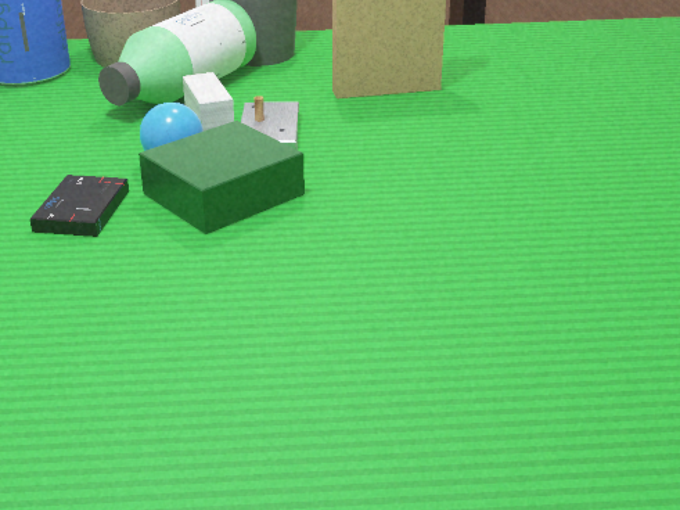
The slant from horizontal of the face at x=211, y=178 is 1 deg.
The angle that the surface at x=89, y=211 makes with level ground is 0 deg.
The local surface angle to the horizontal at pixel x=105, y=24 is 88 deg.
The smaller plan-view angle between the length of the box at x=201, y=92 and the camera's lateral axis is 70 deg.
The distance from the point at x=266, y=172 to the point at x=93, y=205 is 11 centimetres.
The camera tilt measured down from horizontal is 31 deg.
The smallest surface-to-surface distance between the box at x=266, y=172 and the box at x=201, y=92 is 3 centimetres.
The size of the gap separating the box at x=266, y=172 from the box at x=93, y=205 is 1 centimetre.
